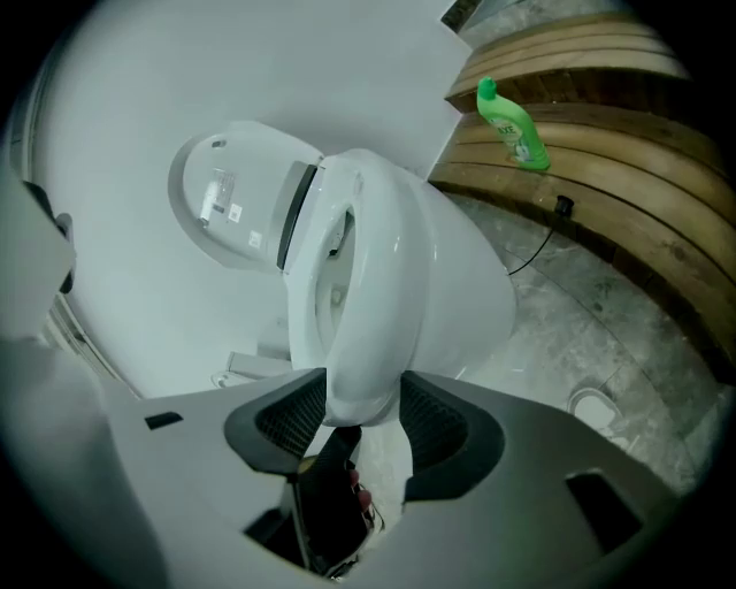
- From the point at (411, 157), how far is the point at (331, 257)?
a: 0.332 m b: 0.226 m c: 0.487 m
- c
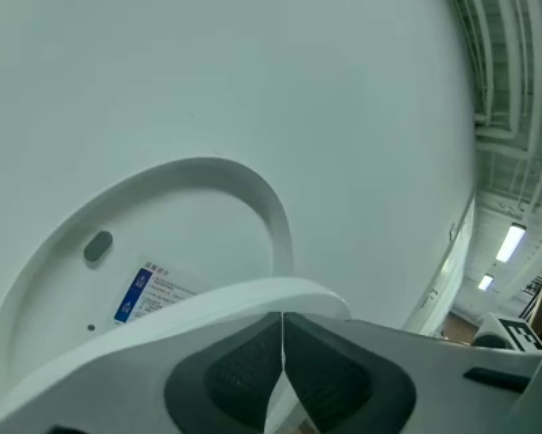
- From the point at (141, 267), how far is the point at (362, 202)?
a: 0.501 m b: 0.268 m
- a
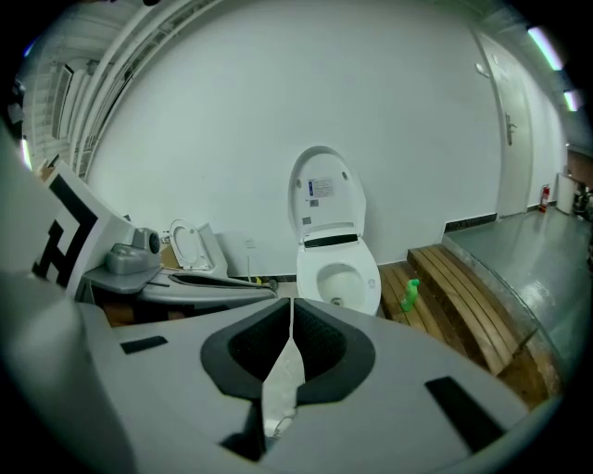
- From the point at (407, 145), how far is the point at (232, 111)?
a: 0.561 m b: 1.119 m
- b
